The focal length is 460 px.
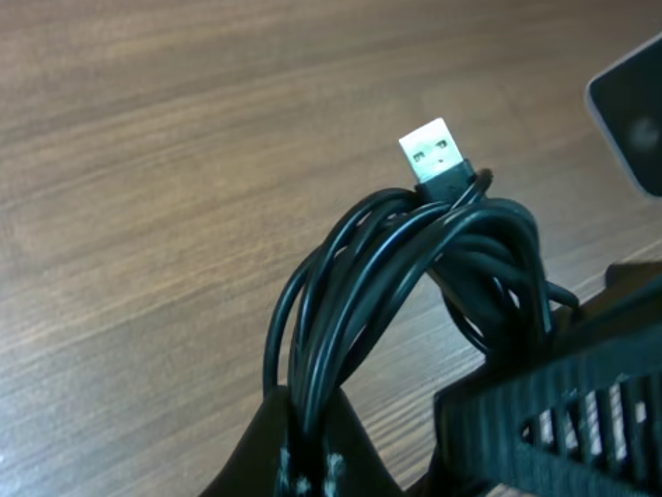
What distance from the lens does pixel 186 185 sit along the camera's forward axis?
1.094 ft

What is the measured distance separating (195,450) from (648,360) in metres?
0.26

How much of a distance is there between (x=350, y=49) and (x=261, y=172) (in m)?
0.16

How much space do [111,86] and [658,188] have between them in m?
0.36

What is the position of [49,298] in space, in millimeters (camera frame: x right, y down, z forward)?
(-181, 32, 282)

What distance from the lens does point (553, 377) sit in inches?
3.77

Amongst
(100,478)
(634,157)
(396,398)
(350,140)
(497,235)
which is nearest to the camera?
(497,235)

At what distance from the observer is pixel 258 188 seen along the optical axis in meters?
0.35

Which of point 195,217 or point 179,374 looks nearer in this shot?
point 179,374

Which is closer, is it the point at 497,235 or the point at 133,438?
the point at 497,235

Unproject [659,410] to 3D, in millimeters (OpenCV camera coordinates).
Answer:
(67, 33, 95)

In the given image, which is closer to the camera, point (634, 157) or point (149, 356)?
point (634, 157)

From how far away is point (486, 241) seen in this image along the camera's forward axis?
0.11 metres

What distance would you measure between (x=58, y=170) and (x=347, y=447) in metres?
0.33

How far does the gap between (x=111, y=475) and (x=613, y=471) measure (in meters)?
0.26

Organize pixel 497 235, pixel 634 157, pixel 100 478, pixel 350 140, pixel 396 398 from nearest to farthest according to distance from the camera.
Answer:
pixel 497 235
pixel 634 157
pixel 100 478
pixel 396 398
pixel 350 140

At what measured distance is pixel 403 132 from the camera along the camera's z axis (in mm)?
404

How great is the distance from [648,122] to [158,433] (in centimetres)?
28.3

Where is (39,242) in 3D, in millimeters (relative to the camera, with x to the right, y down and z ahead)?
(-194, -4, 292)

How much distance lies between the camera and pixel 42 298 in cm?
28.1

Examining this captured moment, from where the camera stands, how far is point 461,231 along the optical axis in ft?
0.35

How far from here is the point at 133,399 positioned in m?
0.28

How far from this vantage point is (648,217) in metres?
0.44
